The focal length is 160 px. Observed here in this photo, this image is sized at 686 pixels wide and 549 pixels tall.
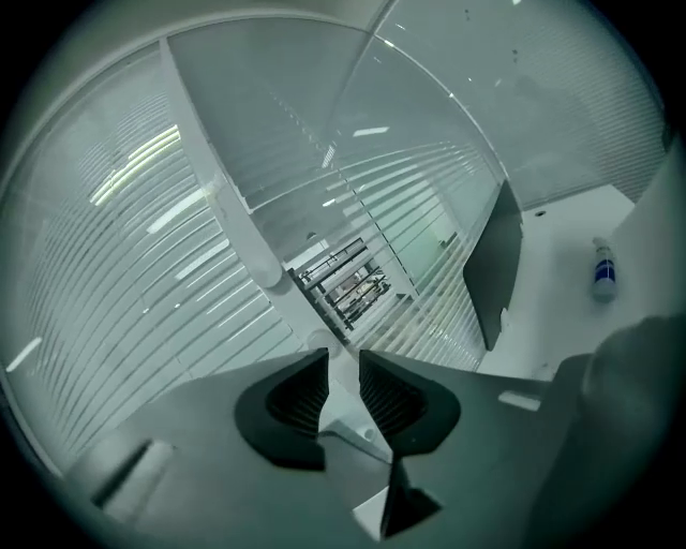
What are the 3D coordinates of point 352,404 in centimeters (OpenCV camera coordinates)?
(1.2, 18.5, 18.9)

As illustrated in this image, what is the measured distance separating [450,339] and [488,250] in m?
0.228

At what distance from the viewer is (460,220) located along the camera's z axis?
330 mm

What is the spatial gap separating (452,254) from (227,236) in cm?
38.1

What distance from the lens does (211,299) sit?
147mm

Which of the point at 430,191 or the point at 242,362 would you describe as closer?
the point at 242,362

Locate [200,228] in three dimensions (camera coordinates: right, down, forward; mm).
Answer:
(-163, -50, 147)

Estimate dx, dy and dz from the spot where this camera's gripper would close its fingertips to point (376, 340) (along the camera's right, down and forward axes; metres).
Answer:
(0.039, 0.043, 0.107)

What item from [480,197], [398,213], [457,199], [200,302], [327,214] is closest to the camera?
[200,302]

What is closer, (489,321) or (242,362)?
(242,362)

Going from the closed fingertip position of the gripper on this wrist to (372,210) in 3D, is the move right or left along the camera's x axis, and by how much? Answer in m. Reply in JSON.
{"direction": "right", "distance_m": 0.037}

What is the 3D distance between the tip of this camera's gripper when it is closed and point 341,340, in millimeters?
92

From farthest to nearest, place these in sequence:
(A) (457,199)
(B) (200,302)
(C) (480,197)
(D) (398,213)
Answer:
(C) (480,197) > (A) (457,199) > (D) (398,213) > (B) (200,302)

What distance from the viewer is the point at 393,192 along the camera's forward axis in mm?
260

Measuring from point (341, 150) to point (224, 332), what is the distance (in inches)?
12.19

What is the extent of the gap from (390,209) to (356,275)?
5.06 inches

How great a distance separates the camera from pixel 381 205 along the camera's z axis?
246mm

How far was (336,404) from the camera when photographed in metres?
0.181

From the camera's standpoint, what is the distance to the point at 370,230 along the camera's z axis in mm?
233

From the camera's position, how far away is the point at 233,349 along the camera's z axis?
0.494ft

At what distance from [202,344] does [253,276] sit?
103 millimetres

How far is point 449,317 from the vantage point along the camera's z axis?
0.910ft

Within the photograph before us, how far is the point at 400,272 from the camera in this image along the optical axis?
0.803ft

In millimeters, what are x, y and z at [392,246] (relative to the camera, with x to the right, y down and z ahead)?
(77, -41, 245)

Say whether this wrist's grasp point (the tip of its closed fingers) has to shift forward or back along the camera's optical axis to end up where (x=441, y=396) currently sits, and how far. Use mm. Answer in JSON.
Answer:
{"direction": "back", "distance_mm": 66}

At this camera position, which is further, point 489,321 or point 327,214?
point 489,321

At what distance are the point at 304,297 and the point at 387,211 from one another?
186 millimetres
